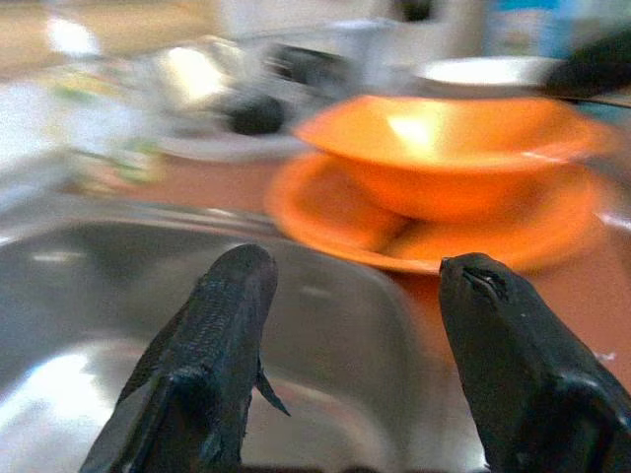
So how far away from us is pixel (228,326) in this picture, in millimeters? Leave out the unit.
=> 66
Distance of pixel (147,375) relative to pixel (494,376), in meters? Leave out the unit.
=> 0.060
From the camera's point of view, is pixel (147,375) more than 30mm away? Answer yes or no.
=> Yes
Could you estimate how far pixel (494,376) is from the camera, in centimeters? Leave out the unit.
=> 7.2
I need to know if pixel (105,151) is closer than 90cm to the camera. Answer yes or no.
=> Yes
